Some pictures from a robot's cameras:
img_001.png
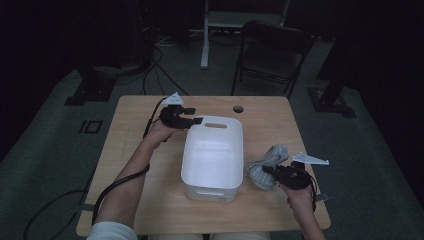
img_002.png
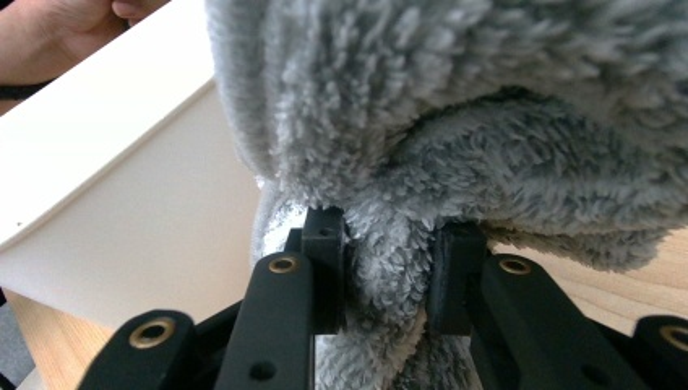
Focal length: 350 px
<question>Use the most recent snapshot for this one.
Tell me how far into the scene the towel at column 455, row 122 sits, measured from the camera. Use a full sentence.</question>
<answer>Seen from the camera, the towel at column 455, row 122 lies at a depth of 2.6 in.</answer>
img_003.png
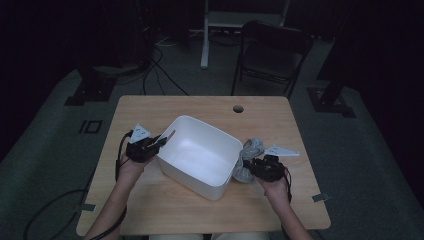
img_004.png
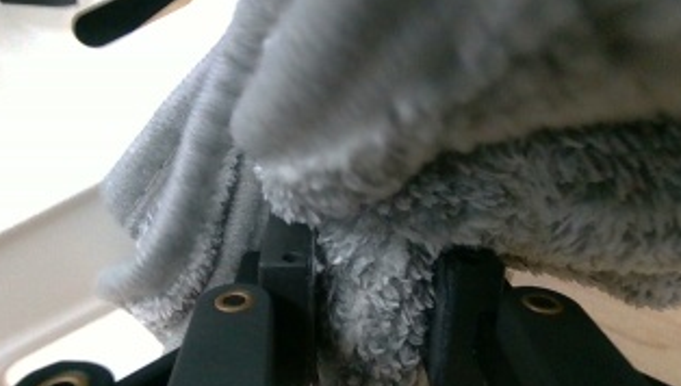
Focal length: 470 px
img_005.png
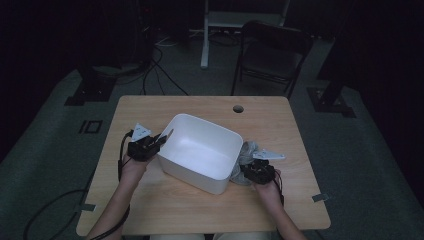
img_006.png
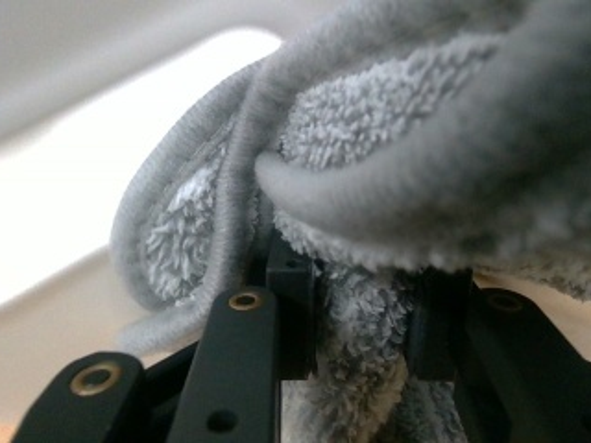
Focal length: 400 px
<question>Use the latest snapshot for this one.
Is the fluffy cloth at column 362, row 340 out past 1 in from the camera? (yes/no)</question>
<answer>yes</answer>
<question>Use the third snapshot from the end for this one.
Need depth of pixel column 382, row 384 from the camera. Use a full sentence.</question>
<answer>The distance between the lens and pixel column 382, row 384 is 3.2 in.</answer>
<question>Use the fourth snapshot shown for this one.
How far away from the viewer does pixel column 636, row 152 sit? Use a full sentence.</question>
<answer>The camera sees pixel column 636, row 152 at a depth of 2.6 in.</answer>
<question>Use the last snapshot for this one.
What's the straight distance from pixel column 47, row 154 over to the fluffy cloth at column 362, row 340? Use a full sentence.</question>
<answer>The straight-line distance between pixel column 47, row 154 and the fluffy cloth at column 362, row 340 is 7.6 in.</answer>
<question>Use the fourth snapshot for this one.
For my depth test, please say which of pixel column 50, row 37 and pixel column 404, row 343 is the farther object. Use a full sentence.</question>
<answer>Given pixel column 50, row 37 and pixel column 404, row 343, the farther one from the lens is pixel column 50, row 37.</answer>
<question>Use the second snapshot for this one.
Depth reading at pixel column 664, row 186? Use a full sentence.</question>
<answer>Along the camera's viewing axis, pixel column 664, row 186 is 2.4 in out.</answer>
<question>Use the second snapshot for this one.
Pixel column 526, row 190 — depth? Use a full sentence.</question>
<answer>From where the picture was taken, pixel column 526, row 190 is about 2.7 in away.</answer>
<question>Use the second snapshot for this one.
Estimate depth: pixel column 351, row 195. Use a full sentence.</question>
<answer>The camera depth at pixel column 351, row 195 is 3.1 in.</answer>
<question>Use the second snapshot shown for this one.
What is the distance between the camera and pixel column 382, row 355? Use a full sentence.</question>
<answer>The camera is separated from pixel column 382, row 355 by 3.3 in.</answer>
